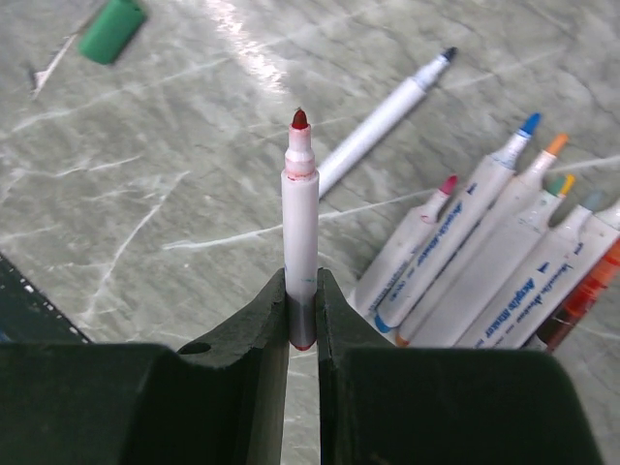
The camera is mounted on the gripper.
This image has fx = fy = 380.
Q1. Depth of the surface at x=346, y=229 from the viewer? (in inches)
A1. Close to 6.9 inches.

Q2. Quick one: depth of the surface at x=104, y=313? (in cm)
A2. 23.8 centimeters.

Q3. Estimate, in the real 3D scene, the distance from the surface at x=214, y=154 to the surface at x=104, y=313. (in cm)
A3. Around 13.8 centimeters, point to point.

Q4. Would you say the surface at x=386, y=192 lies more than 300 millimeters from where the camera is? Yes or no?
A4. no

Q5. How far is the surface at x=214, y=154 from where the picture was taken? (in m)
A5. Around 0.176 meters.

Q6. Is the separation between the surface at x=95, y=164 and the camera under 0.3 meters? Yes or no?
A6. yes

